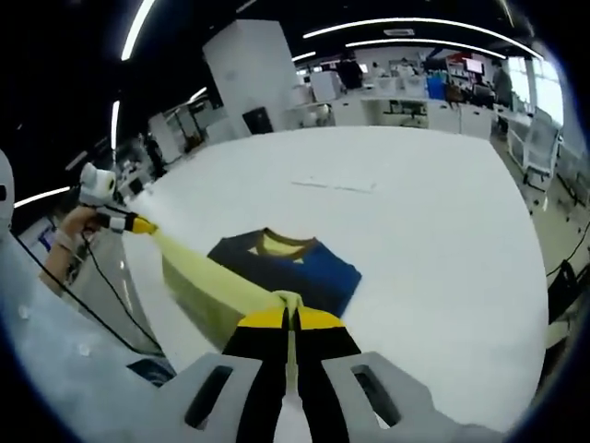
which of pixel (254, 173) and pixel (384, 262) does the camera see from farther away pixel (254, 173)
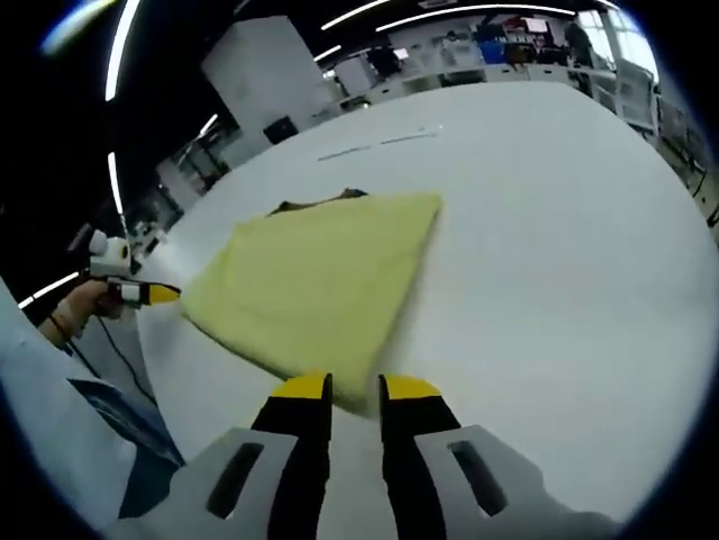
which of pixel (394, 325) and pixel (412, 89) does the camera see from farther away pixel (412, 89)
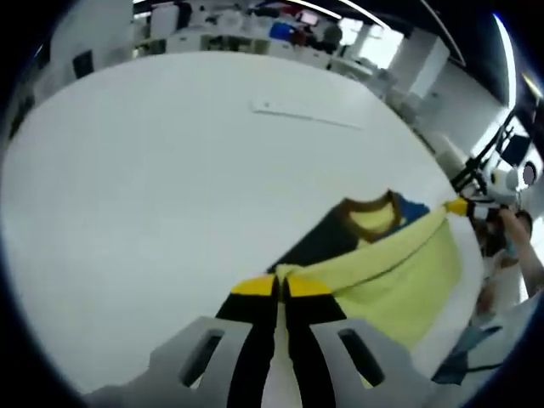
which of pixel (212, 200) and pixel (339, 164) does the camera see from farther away pixel (339, 164)
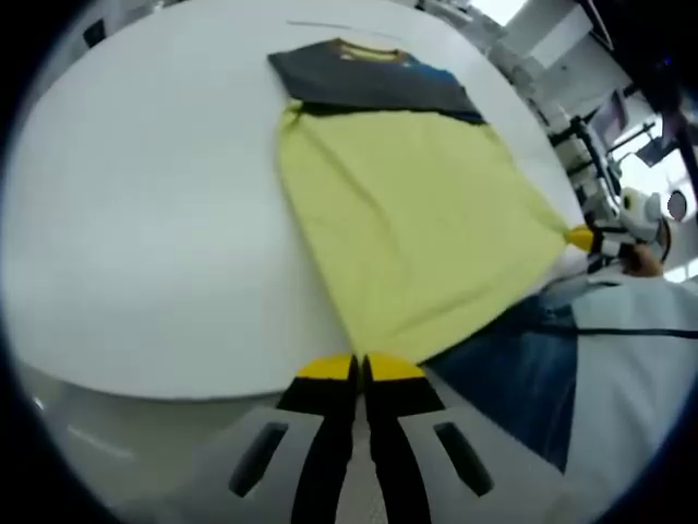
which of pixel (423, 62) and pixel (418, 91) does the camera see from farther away pixel (423, 62)
